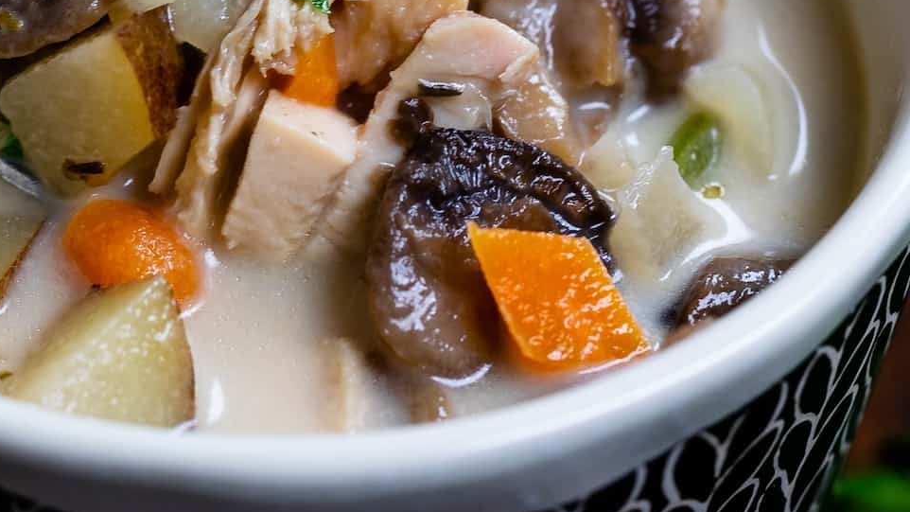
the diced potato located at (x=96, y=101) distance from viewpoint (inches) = 10.8
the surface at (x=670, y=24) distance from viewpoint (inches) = 11.4
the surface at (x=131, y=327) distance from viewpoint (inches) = 10.3
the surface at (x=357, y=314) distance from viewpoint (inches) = 10.7
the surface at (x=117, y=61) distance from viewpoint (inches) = 10.7
